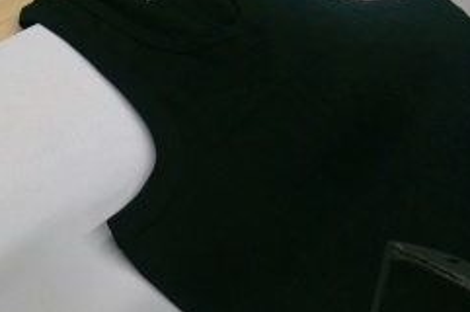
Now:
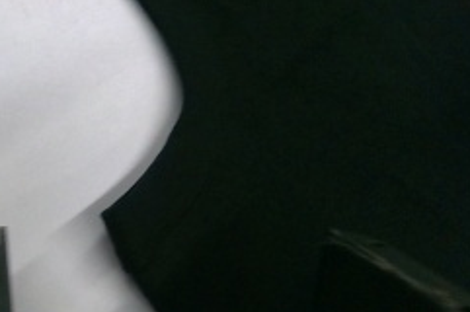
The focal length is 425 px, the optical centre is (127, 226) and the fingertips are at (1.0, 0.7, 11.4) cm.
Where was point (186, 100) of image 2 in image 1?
[158, 154]
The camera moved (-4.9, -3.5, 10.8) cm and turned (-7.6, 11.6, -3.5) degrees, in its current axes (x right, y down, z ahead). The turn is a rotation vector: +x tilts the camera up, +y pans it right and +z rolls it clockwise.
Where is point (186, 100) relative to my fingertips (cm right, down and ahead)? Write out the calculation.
Match in image 1: (158, 154)
Lens distortion: small
With the camera's turn undone = (158, 154) rotated by (7.6, -11.6, 3.5) degrees = (77, 93)
Parallax in x = 77 − 186 = -109 px
Pixels from centre = 77 − 127 = -50 px
Depth = (focal length × move right − pixels from centre × move ahead) ÷ parallax = (425 × (-4.9) − (-50) × 10.8) ÷ (-109) = (-2082.5 − (-540)) ÷ (-109) = -1542.5 ÷ (-109) = 14.2 cm
Right of the camera = (x − centre x) × depth ÷ focal length = (186 − 127) × 14.2 ÷ 425 = 2.0 cm
Down from the camera = (y − centre y) × depth ÷ focal length = (100 − 226) × 14.2 ÷ 425 = -4.2 cm
From the fingertips = (right, down, depth) − fingertips = (2.0, -4.2, 14.2) − (1.0, 0.7, 11.4) = (1.0, -4.9, 2.8) cm
Between the fingers? no
